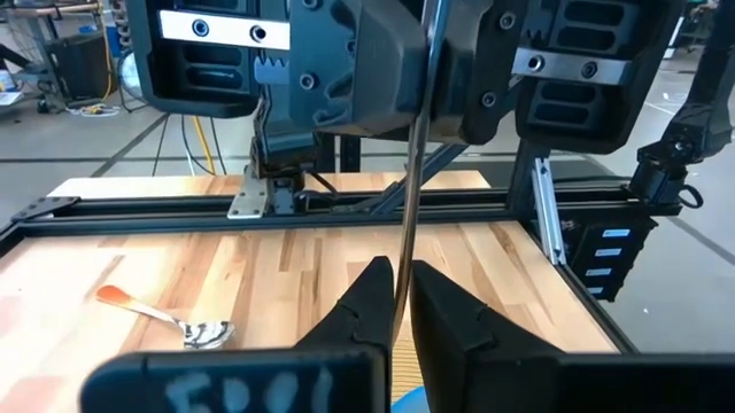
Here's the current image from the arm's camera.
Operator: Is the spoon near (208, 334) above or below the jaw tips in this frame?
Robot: below
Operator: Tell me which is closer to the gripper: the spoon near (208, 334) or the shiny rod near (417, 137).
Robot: shiny rod
